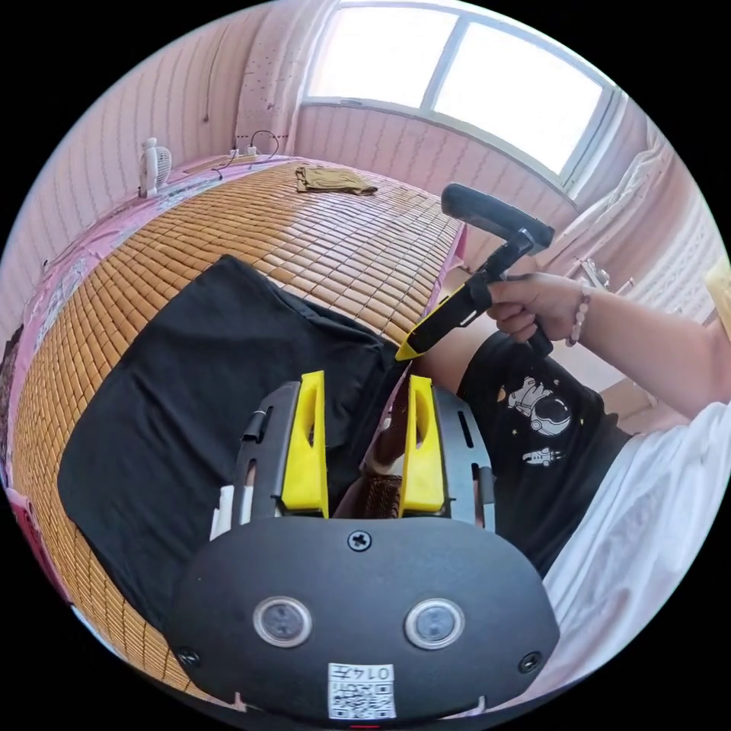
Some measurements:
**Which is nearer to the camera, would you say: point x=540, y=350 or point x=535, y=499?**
Point x=535, y=499.

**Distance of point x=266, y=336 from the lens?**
About 9.2 inches.

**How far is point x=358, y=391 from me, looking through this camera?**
About 9.1 inches.

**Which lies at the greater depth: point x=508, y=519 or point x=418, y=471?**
Point x=508, y=519.

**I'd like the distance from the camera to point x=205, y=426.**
About 6.9 inches.

